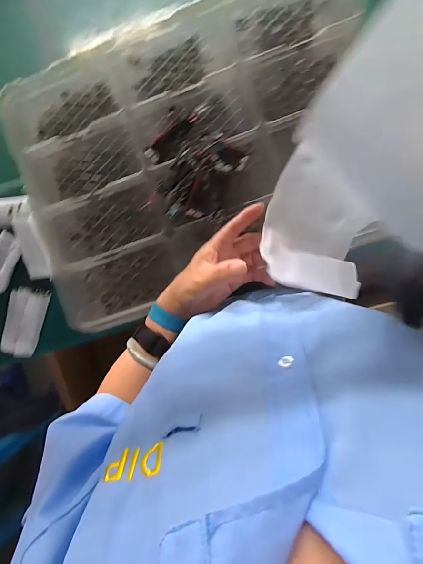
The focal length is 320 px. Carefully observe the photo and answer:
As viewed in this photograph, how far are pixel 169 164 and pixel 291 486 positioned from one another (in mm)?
416

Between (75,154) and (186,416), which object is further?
(75,154)

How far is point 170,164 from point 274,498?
1.375 feet

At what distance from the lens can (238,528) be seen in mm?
147

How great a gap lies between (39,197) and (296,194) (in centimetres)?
39.7

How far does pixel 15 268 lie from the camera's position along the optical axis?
0.649 metres

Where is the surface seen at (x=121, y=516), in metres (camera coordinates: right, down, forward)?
(-0.055, 0.143, 0.201)

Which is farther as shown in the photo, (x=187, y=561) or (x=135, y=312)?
(x=135, y=312)

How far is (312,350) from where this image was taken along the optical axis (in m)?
0.250

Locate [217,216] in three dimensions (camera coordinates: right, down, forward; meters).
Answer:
(0.009, -0.096, 0.466)

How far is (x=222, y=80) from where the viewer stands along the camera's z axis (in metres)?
0.470

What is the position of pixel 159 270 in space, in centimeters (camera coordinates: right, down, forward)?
(-7.9, -1.8, 49.5)

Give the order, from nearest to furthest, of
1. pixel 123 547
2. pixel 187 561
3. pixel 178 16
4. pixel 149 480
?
pixel 187 561 → pixel 123 547 → pixel 149 480 → pixel 178 16

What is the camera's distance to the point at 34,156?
0.487 m

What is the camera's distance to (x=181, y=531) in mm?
153

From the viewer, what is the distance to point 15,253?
629mm

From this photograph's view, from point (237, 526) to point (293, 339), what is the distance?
0.146 m

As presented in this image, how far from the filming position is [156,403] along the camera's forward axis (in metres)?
0.265

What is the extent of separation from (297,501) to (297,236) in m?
0.274

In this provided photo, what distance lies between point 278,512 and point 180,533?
0.047 meters

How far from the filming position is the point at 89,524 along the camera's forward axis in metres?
0.204

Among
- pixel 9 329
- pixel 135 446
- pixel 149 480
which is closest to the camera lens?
pixel 149 480

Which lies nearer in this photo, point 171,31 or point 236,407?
point 236,407
